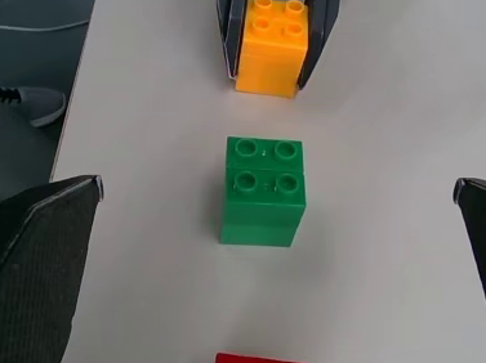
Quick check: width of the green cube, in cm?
3.0 cm
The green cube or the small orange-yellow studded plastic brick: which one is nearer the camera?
The green cube
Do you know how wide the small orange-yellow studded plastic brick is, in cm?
2.9 cm
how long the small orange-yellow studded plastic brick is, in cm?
4.5 cm
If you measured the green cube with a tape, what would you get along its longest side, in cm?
4.4 cm
